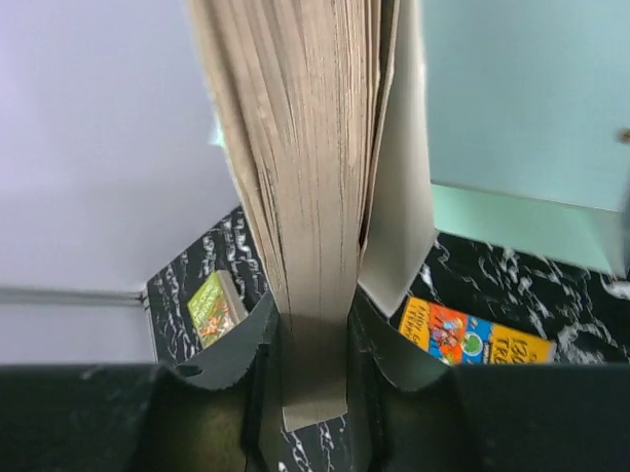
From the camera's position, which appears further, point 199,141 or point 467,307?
point 199,141

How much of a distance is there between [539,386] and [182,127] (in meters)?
0.69

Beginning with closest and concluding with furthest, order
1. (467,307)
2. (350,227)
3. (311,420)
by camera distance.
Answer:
(350,227)
(311,420)
(467,307)

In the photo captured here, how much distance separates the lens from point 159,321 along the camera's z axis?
1.02 meters

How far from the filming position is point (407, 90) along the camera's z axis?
0.10m

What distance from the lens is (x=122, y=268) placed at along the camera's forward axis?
0.99 metres

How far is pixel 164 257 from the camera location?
1.01 metres

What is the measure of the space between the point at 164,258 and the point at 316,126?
999 millimetres

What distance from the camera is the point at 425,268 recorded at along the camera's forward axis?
61.3cm

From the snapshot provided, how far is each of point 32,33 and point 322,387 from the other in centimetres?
54.2

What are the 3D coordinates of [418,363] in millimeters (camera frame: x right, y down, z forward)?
(20, 24, 76)

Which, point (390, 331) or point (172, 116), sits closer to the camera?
point (390, 331)

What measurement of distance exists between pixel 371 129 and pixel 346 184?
0.047 ft

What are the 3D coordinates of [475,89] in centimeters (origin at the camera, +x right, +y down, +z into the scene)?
(10.0, -9.1, 24.9)

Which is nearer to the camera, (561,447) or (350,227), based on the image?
(561,447)

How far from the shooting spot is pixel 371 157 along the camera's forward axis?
10.0 centimetres

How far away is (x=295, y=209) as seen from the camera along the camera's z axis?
0.328 feet

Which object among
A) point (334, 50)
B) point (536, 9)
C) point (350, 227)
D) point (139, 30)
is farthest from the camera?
point (139, 30)

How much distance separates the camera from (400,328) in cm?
59.7

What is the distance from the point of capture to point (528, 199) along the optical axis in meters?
0.22

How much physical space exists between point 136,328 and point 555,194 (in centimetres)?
110.8

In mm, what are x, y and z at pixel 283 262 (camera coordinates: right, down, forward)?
(-8, 7, 107)

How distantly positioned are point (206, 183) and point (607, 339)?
0.70m
